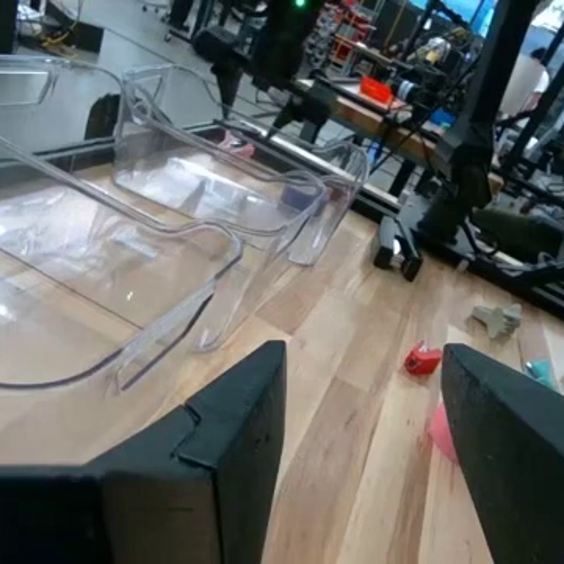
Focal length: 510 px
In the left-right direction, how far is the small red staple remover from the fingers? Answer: Right: 79 mm.
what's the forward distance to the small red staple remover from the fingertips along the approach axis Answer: About 305 mm.
